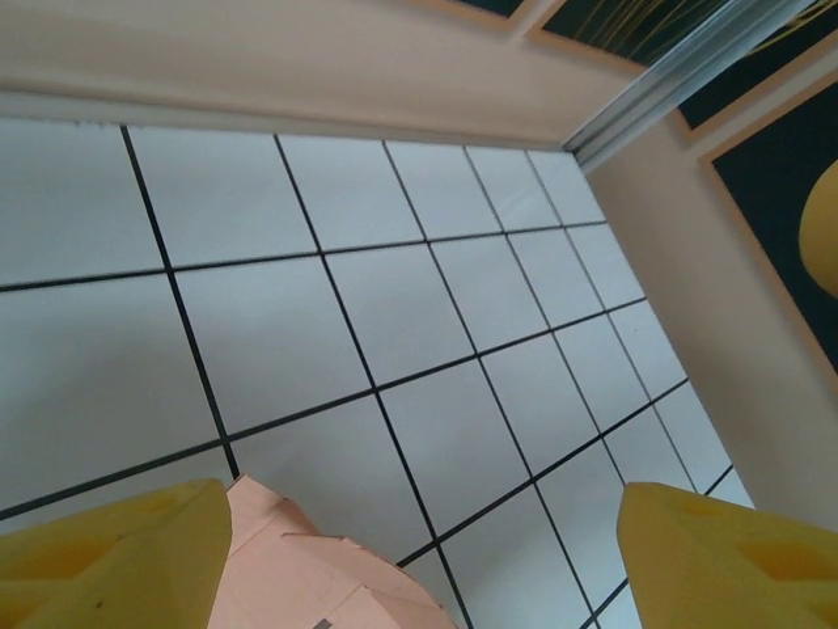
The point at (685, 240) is 4.4 cm above the floor.
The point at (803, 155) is 18.0 cm above the floor.
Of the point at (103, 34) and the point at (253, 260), the point at (103, 34) is higher.
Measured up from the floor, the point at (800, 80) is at 20.9 cm.
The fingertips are 19.7 cm off the floor.
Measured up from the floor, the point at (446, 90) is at 3.8 cm.
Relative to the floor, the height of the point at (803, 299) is 11.8 cm.
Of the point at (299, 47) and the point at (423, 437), the point at (299, 47) is higher.
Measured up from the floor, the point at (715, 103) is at 13.9 cm.
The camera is 27.8 cm above the floor.
